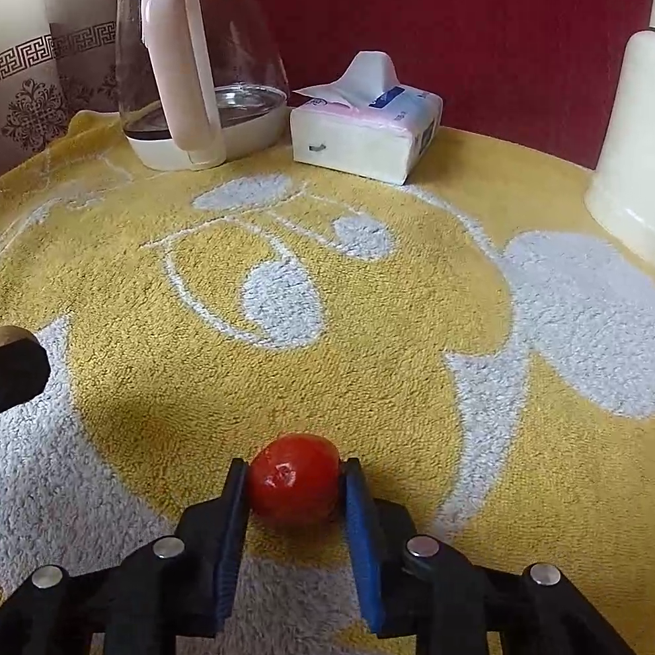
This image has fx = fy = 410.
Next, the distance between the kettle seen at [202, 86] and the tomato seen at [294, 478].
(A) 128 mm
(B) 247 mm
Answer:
B
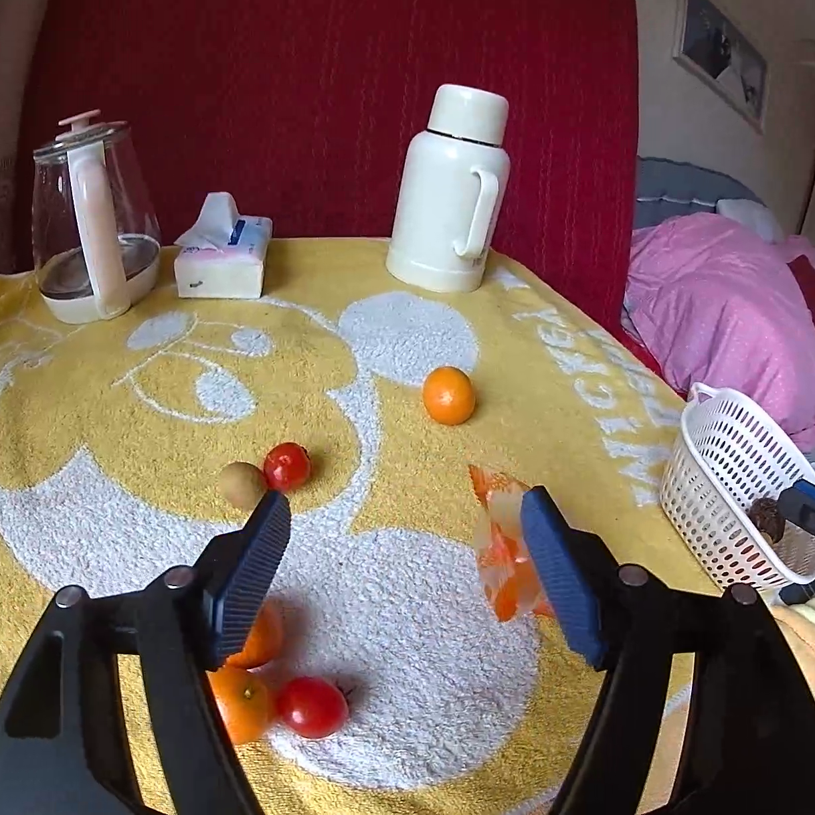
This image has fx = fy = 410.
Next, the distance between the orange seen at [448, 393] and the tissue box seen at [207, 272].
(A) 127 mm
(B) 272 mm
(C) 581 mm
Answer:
B
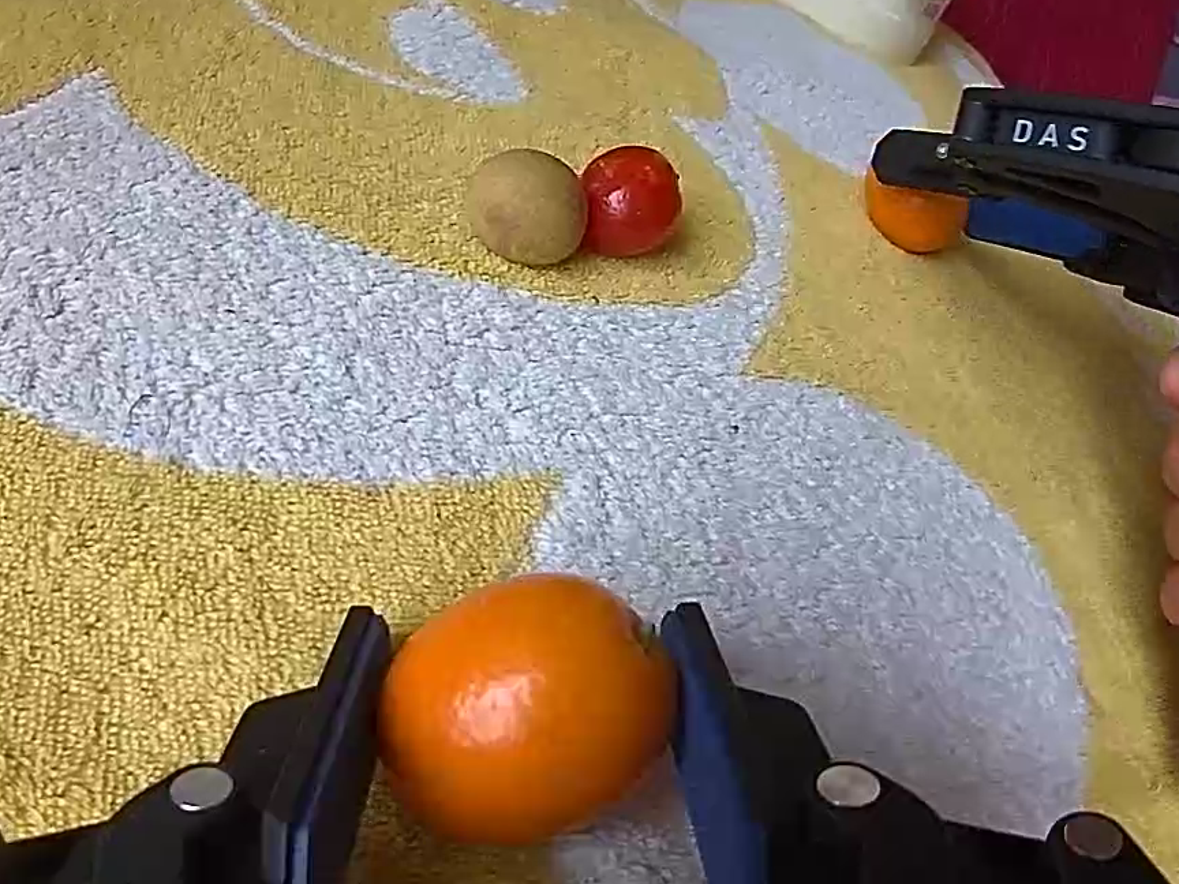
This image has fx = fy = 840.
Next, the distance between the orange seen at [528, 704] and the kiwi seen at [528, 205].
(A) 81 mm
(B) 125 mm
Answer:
B
